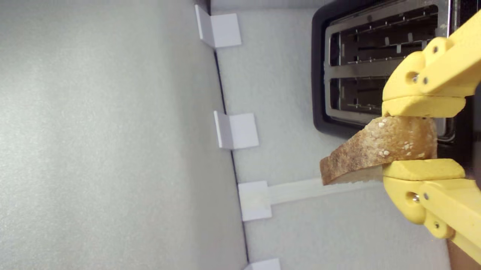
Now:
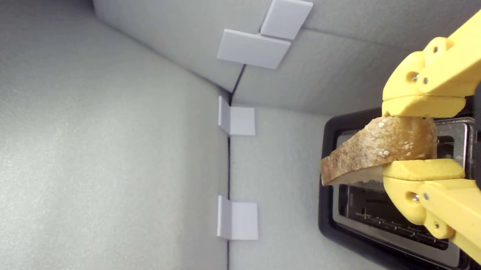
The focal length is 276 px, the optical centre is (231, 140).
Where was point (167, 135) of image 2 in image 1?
[148, 58]
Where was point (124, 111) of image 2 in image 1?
[95, 39]
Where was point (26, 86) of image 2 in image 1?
out of view
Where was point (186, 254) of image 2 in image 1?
[192, 167]
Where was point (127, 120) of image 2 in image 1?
[101, 49]
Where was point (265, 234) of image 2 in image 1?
[264, 140]
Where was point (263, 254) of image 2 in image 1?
[265, 157]
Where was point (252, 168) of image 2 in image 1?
[243, 80]
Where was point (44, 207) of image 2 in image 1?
[45, 145]
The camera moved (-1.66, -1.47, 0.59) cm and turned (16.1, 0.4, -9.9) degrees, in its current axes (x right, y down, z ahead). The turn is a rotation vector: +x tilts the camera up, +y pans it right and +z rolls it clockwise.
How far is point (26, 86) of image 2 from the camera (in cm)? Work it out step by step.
Match in image 1: out of view, so can't triangulate
Estimated depth ≈ 31.0 cm
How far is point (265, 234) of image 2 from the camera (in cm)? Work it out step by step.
Match in image 1: (264, 140)
Lens distortion: small
Corrected for the turn = (264, 140) rotated by (-16.1, -0.4, 9.9) degrees = (256, 225)
Disparity in x = 256 − 265 = -9 px, too small to triangulate
Estimated depth ≈ 56.1 cm
